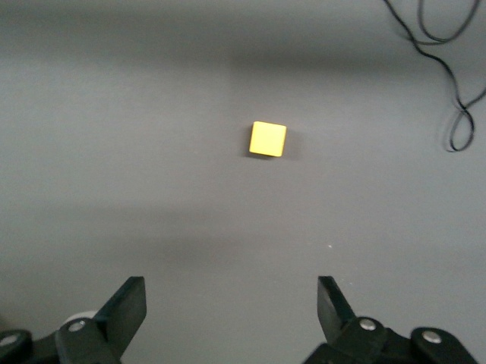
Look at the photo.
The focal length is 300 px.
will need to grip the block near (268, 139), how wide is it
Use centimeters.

The true width of the block near (268, 139) is 5.9 centimeters.

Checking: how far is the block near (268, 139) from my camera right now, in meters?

The range from the camera to the block near (268, 139) is 0.473 meters.

